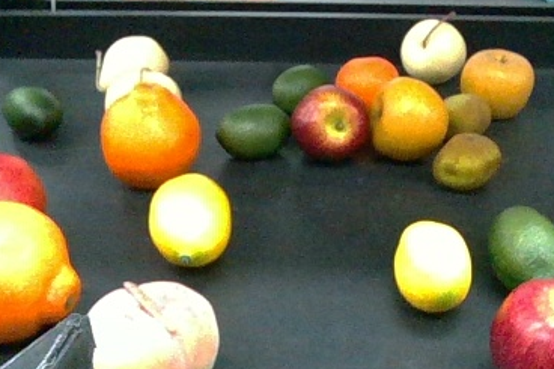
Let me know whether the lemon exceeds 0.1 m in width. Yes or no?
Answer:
no
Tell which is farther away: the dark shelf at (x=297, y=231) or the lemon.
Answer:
dark shelf
